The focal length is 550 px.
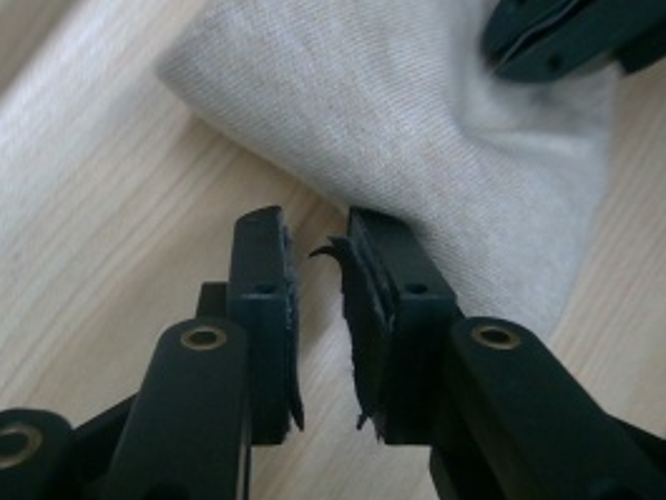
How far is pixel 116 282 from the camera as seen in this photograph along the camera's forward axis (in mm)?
108

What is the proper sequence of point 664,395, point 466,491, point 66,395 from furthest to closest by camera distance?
1. point 664,395
2. point 66,395
3. point 466,491

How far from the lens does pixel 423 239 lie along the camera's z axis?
8.8cm

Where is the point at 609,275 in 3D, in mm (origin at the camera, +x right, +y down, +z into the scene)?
(67, 6, 140)

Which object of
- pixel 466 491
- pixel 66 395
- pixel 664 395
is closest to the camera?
pixel 466 491

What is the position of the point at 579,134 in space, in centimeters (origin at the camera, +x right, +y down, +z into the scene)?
(4.4, -2.1, 10.2)

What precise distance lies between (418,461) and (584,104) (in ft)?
0.26

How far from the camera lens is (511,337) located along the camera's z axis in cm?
7.4

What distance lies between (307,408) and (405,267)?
5.1 centimetres

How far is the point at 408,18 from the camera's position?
0.09 meters

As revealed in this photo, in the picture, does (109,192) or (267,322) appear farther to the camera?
(109,192)

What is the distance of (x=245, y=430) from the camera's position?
60 millimetres

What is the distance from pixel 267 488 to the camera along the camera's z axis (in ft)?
0.37

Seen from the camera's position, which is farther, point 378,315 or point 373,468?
point 373,468

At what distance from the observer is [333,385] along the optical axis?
0.390 feet

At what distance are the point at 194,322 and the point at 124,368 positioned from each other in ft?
0.14

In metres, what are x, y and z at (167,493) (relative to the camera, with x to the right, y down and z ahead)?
(-0.016, 0.023, 0.050)

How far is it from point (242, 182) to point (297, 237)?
17 mm

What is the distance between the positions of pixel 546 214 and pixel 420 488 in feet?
0.22

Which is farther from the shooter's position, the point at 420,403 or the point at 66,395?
the point at 66,395

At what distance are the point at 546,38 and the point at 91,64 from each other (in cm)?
9.0

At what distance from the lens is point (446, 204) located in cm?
8.4

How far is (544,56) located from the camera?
10.7 centimetres
